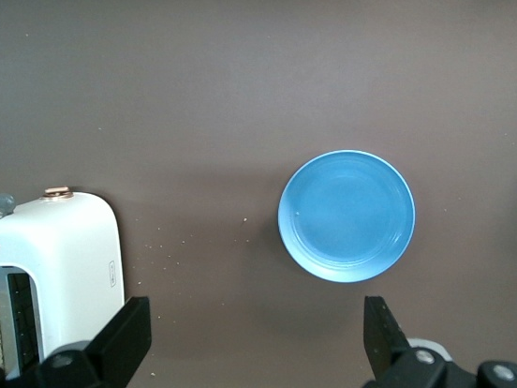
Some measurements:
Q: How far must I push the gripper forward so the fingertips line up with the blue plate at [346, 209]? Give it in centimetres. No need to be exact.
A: 38 centimetres
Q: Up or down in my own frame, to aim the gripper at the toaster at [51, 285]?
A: down
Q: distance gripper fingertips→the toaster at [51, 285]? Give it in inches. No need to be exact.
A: 14 inches
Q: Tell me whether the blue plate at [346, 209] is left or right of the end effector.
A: right
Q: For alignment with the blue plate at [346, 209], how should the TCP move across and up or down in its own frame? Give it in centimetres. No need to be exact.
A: 11 centimetres right and 3 centimetres down
